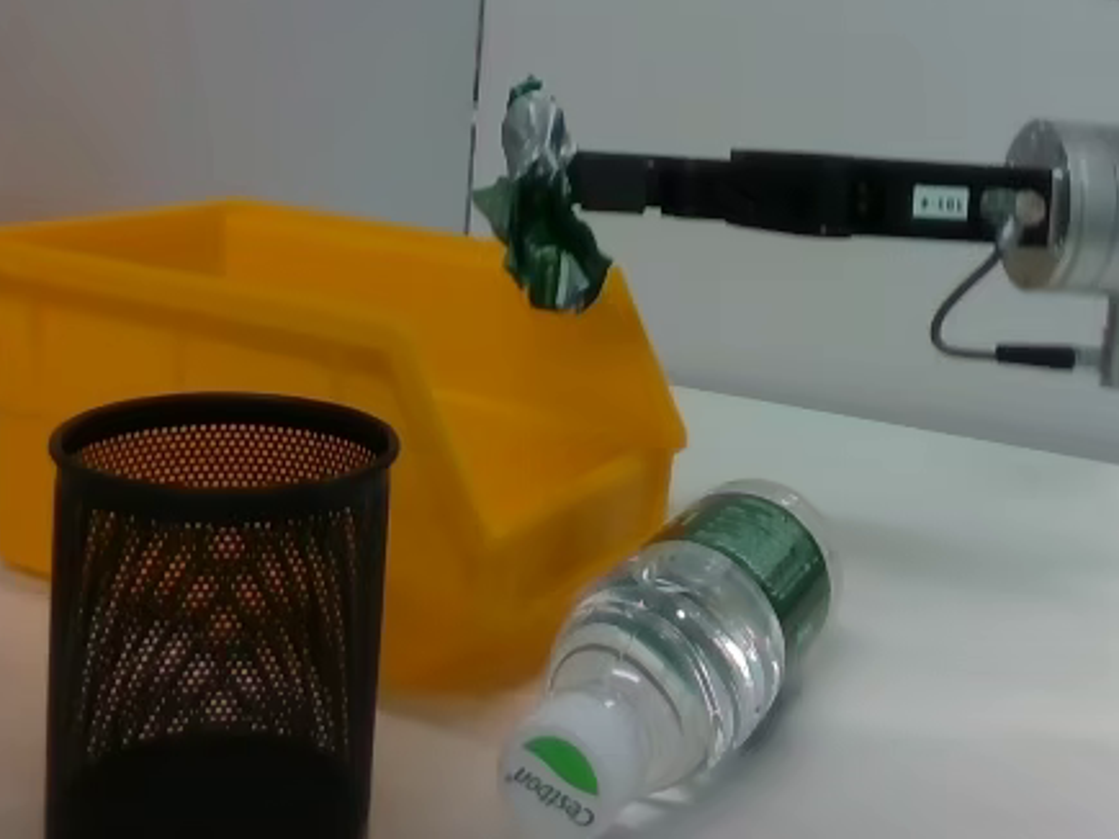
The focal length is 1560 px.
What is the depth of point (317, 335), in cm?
46.9
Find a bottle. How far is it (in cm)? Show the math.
Position in the image: (680, 660)
Edges: (594, 588), (736, 751)
Apparent span = √((736 - 594)² + (751 - 588)²) = 216 px
True span ≈ 5.8 cm
Distance = focal length × true span / apparent span = 1560 × 5.8 / 216 = 41.9 cm
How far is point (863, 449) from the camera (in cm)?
79.6
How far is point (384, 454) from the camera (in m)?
0.380
